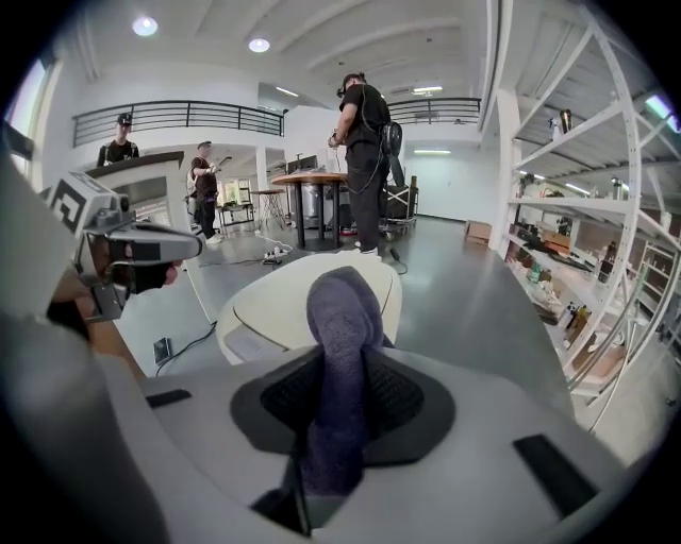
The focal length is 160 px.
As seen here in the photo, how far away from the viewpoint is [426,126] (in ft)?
10.609

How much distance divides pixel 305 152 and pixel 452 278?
187.34 inches

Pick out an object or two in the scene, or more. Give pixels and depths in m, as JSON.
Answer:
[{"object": "bunched purple-grey cloth", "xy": [341, 319], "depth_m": 0.103}]

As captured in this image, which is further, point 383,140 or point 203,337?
point 383,140

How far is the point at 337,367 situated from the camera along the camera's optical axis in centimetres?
9.4

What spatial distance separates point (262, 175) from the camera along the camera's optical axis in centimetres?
437.1

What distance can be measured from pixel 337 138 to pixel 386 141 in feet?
1.375

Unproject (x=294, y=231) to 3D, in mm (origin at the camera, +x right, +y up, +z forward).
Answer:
(-828, 605, 2694)

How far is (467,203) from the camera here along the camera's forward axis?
4.119 metres

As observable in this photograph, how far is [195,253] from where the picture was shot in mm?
148

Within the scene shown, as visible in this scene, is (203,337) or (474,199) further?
(474,199)

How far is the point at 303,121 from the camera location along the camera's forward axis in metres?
3.659

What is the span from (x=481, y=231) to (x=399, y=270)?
76.10 inches

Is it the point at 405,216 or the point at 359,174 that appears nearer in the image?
the point at 359,174

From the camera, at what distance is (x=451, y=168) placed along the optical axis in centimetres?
400.9

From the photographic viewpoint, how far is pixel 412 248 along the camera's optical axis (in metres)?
1.778

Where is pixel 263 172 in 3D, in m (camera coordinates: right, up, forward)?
(-2.477, 2.948, 4.354)

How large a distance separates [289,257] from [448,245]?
1.949 m
